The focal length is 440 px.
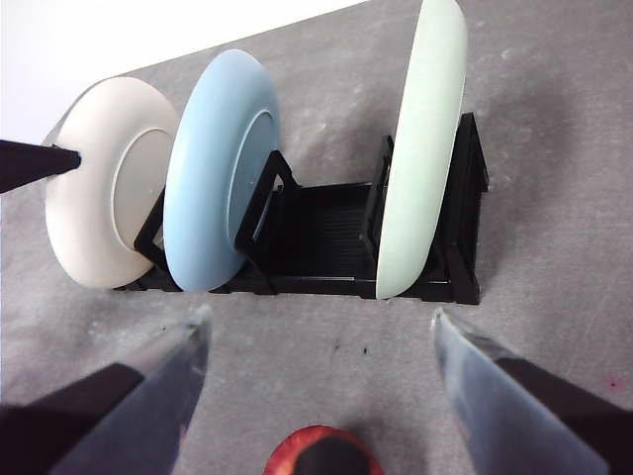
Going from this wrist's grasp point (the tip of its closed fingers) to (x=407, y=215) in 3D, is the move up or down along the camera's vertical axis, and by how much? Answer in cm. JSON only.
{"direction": "up", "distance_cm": 3.7}

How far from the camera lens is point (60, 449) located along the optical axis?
2.56 inches

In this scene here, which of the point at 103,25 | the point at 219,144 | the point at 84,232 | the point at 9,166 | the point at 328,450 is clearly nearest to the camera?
the point at 328,450

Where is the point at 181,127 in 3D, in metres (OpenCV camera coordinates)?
(-0.089, -0.068, 0.277)

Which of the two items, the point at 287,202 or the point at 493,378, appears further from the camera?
the point at 287,202

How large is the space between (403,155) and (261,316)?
0.794 feet

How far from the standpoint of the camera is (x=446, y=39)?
0.711 ft

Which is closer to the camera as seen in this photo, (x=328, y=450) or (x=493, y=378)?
(x=493, y=378)

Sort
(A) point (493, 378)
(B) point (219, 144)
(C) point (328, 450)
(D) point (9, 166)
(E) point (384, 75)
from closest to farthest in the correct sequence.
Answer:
(A) point (493, 378) < (C) point (328, 450) < (B) point (219, 144) < (D) point (9, 166) < (E) point (384, 75)

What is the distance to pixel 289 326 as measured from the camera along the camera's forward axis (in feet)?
1.27

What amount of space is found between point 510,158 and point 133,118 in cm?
33.1

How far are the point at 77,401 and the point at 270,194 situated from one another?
0.36 m

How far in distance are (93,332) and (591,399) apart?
509 mm

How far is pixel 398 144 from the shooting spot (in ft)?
0.69

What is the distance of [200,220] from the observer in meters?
0.30

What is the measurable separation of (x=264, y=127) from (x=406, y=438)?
25.6 cm

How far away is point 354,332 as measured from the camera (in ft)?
1.17

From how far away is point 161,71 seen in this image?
83.6cm

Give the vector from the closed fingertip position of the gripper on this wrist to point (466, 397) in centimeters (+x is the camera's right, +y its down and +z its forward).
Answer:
(3.5, 1.3, -2.5)

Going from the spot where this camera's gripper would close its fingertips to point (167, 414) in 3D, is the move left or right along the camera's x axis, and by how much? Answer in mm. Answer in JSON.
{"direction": "left", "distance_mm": 35}

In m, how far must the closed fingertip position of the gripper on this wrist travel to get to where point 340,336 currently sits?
0.23

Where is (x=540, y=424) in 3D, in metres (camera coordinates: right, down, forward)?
(0.039, 0.034, 0.081)

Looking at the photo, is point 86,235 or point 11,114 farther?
point 11,114

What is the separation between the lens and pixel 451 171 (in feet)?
0.99

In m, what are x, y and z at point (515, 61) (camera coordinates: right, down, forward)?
(0.194, -0.177, 0.455)

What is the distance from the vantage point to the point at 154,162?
1.402ft

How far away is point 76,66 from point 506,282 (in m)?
0.96
